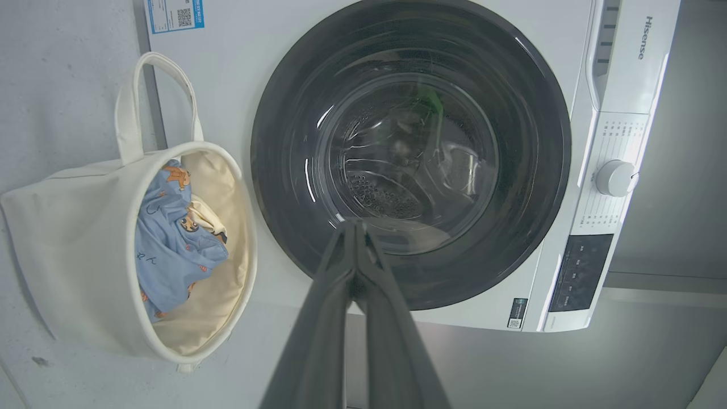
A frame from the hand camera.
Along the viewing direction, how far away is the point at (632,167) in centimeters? 38.2
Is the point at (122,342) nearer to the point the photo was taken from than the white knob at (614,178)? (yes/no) yes
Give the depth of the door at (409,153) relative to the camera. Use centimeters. 48.3
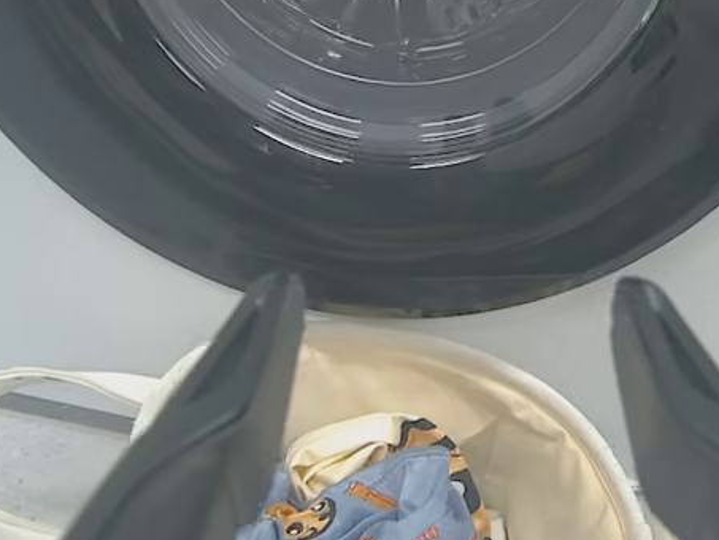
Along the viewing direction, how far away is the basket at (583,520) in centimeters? 50.0
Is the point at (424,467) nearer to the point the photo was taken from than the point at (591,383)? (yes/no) yes
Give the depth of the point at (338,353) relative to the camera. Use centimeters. 54.2
